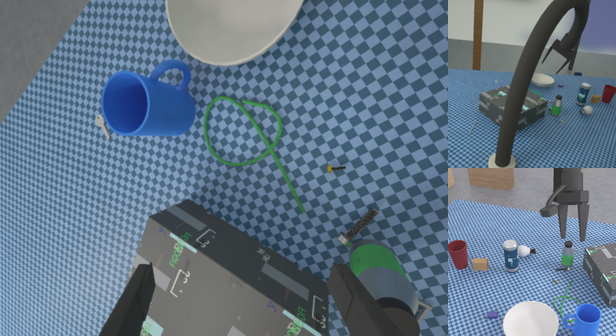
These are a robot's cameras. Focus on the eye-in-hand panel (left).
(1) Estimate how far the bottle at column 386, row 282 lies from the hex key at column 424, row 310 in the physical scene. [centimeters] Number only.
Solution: 12.0
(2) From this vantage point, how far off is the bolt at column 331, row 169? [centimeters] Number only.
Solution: 28.4
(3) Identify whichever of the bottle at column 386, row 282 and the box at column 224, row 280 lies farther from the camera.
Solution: box
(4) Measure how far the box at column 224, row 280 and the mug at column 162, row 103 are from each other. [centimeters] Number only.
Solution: 21.4
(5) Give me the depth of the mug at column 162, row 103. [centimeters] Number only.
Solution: 28.2
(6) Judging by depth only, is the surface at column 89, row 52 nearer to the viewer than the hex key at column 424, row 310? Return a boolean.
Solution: False
